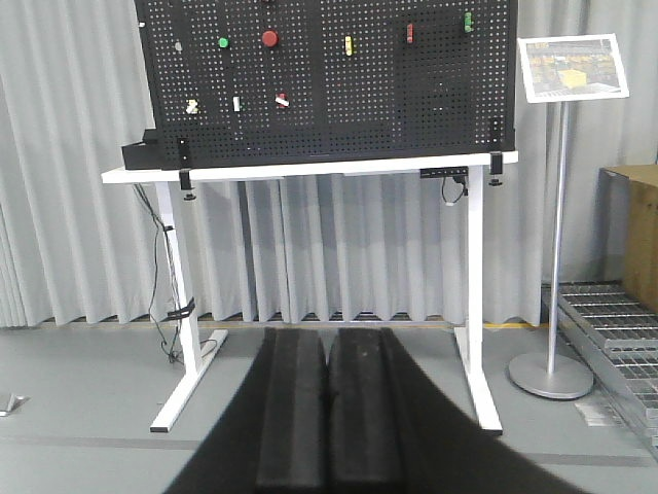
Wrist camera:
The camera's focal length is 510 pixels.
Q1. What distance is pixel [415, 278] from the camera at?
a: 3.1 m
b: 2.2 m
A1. b

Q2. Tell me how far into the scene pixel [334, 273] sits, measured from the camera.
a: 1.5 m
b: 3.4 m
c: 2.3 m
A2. c

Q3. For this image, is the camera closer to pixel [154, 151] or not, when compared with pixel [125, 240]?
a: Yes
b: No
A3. a

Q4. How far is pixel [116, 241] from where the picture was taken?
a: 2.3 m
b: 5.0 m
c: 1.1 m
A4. a

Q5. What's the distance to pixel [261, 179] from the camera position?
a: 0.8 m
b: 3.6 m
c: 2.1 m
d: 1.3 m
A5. c

